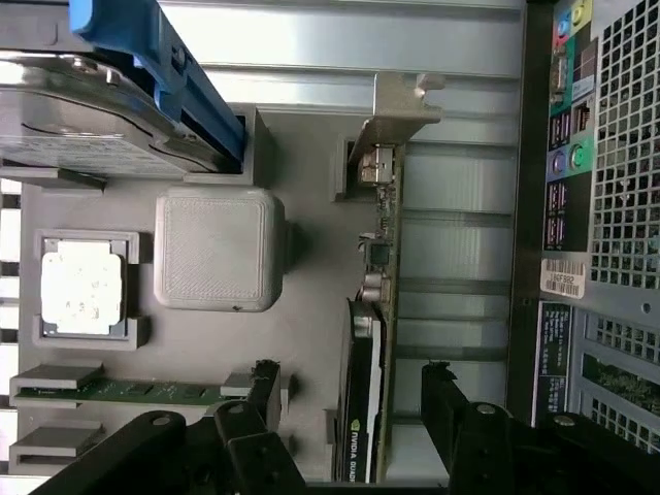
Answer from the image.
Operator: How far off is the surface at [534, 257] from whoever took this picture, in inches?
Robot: 8.7 in or so.
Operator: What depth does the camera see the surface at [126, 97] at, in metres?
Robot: Roughly 0.099 m from the viewpoint.
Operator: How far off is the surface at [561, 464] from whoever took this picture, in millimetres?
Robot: Around 86 mm.
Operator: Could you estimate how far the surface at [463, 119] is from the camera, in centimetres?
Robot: The depth is 23.4 cm.
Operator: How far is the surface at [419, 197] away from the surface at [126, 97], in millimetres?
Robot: Approximately 171 mm.
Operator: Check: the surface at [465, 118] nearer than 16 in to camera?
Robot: yes
